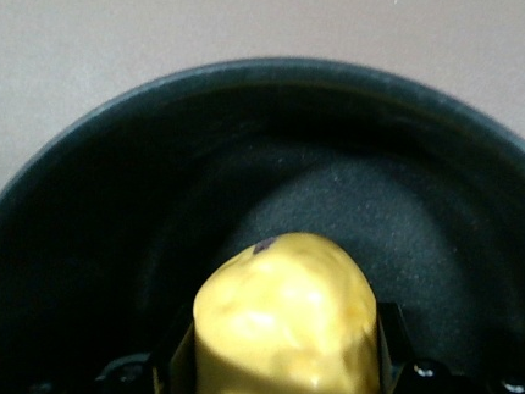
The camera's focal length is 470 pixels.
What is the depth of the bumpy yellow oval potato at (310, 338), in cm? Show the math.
True size ≈ 5.4 cm
Endpoints: (195, 341), (376, 337)
Size in pixels = √((376 − 195)² + (341 − 337)²) = 181 px
Depth = focal length × true size / size in pixels = 470 × 5.4 / 181 = 14.0 cm
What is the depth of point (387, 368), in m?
0.124
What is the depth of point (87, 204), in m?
0.139
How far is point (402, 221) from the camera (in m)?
0.181
